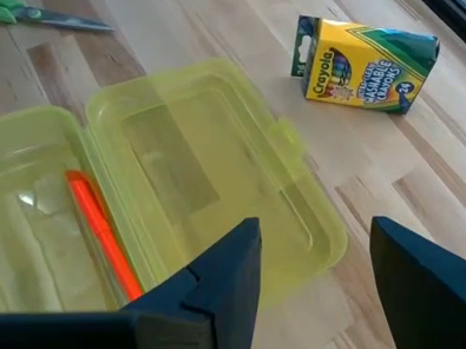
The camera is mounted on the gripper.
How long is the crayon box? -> End to end, the crayon box spans about 121 millimeters.
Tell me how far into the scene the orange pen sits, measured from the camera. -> Seen from the camera, the orange pen lies at a depth of 306 millimeters.
